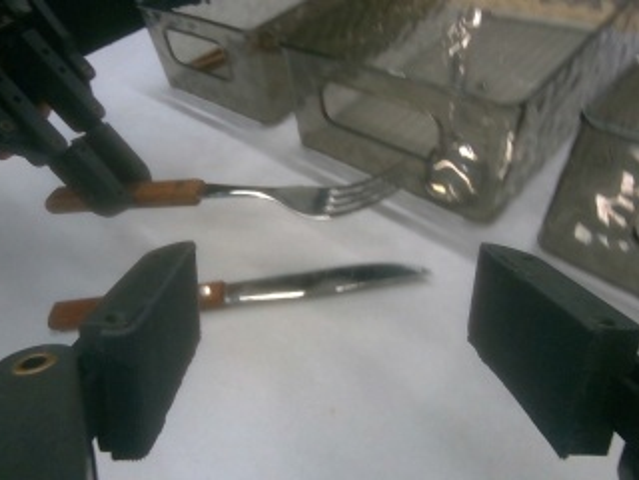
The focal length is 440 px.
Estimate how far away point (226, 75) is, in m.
0.34
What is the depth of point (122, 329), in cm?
6.5
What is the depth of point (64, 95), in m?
0.22
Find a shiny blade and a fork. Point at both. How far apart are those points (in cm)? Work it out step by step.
Shiny blade: at (344, 279), depth ~ 23.2 cm
Fork: at (158, 193), depth ~ 22.4 cm
Difference in the image plane ~ 10.7 cm
Depth difference = 23.2 - 22.4 = 0.8 cm
Straight-line distance = sqrt(difference in the image plane**2 + depth difference**2) = sqrt(10.7**2 + 0.8**2) = 10.7 cm
